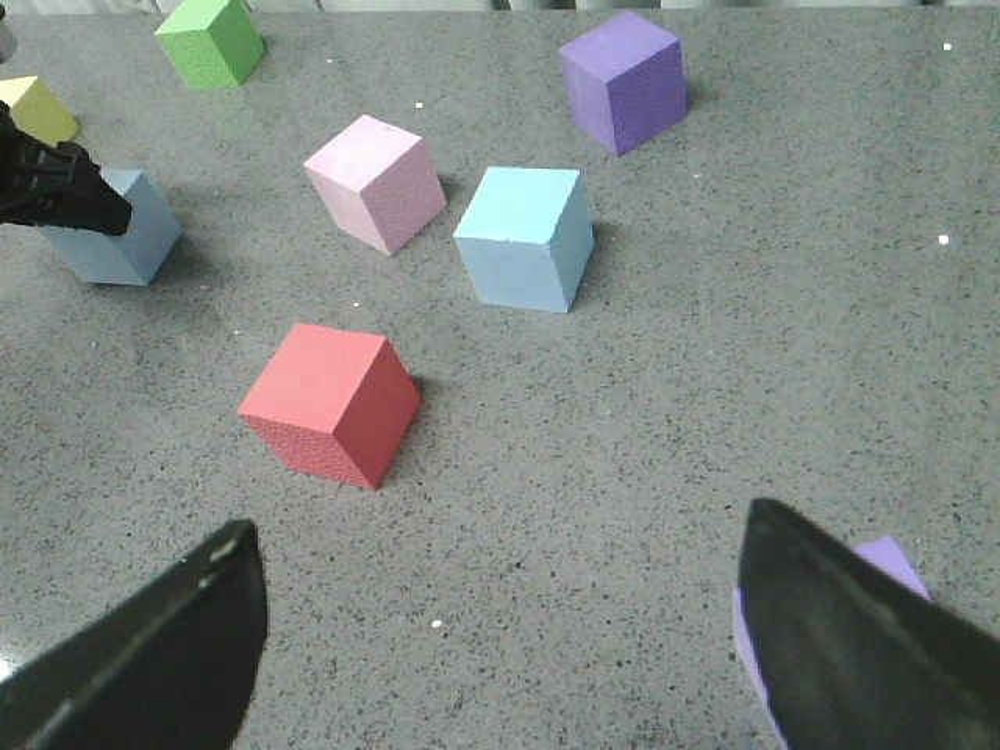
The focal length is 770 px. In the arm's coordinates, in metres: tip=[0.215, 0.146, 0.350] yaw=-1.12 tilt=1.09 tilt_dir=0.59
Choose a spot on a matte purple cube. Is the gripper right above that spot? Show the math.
Matte purple cube: at (622, 69)
Where the gripper would land: below the image
Error right in the image ≈ 0.037 m
Error up in the image ≈ 0.416 m
Image right, in the arm's axes = (cos(yaw), sin(yaw)) = (cos(-1.12), sin(-1.12)) = (0.436, -0.900)
Image up, in the arm's axes = (-sin(yaw), cos(yaw)) = (0.900, 0.436)
Move = error right · image right + error up · image up = 0.037 · (0.436, -0.900) + 0.416 · (0.900, 0.436) = (0.391, 0.148) m
New position = tip + move = (0.215, 0.146) + (0.391, 0.148) = (0.606, 0.294) m
Distance to move = √(0.391² + 0.148²) = 0.418 m
Lined up (within 0.02 m)? 0.418 ≥ 0.02, so no
